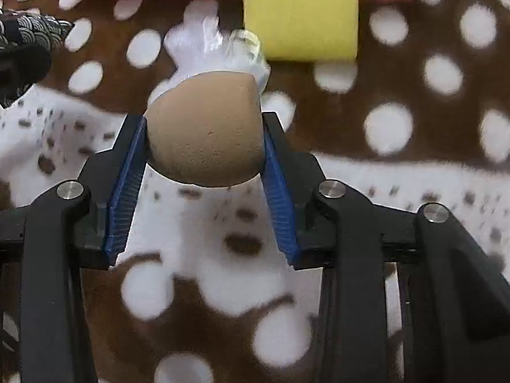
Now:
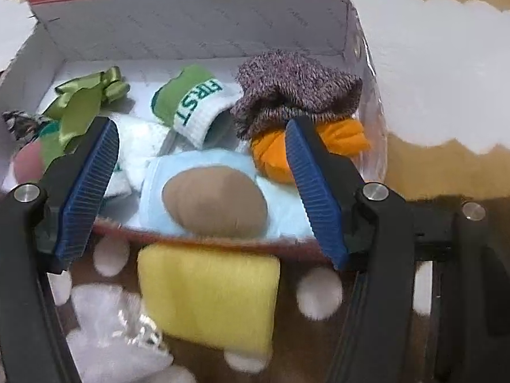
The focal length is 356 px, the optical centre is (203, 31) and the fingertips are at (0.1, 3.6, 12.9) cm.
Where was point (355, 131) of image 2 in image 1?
out of view
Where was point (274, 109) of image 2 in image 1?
out of view
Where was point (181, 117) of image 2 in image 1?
out of view
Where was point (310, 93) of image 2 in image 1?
out of view
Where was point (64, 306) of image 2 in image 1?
[154, 64]
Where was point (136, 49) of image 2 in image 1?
out of view
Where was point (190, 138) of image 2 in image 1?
out of view
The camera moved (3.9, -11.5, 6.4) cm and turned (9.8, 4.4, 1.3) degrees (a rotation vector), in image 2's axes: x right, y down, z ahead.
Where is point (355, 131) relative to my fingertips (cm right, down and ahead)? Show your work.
In image 1: out of view, so can't triangulate
Depth: about 18.6 cm
Right of the camera: about 8.8 cm
Down from the camera: about 5.7 cm
From the fingertips = (right, down, depth) - fingertips = (8.8, 5.7, 18.6) - (0.1, 3.6, 12.9) = (8.7, 2.1, 5.7) cm
Between the fingers? no
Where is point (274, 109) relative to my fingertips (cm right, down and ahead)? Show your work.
In image 1: out of view, so can't triangulate
Depth: about 19.6 cm
Right of the camera = (x - centre x) * depth / focal length = (274 - 203) * 19.6 / 356 = 3.9 cm
Down from the camera = (y - centre y) * depth / focal length = (109 - 31) * 19.6 / 356 = 4.3 cm
From the fingertips = (right, down, depth) - fingertips = (3.9, 4.3, 19.6) - (0.1, 3.6, 12.9) = (3.8, 0.7, 6.7) cm
Between the fingers? no
